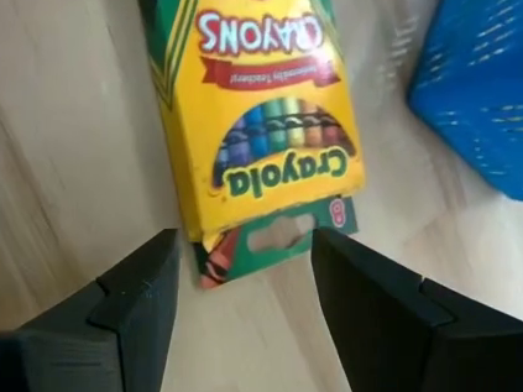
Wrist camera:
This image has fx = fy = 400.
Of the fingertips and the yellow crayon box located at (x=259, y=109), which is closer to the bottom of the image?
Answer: The fingertips are closer to the bottom edge than the yellow crayon box located at (x=259, y=109).
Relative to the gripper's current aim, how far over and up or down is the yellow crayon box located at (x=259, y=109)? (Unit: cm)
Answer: Roughly 0.3 cm to the right and 3.2 cm up.
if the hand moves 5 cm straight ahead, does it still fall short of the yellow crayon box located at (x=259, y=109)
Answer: No
